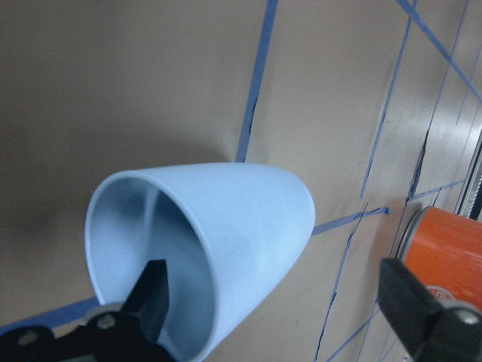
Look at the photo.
Input: Depth estimate for the cup located at <230, 225>, please. Measure in mm. No need to be exact. Don't use digits.
Output: one hundred thirty-one millimetres
Input: How far do I need to slide sideways to line up with the cup located at <230, 225> (mm)? No need to be exact. Don't use digits.
Output: left seventeen millimetres
Input: by how far is the cup located at <230, 225> above or below the gripper axis in the wrist cam image
Measure in mm. No need to be exact. Don't use digits.
Output: up twenty-seven millimetres
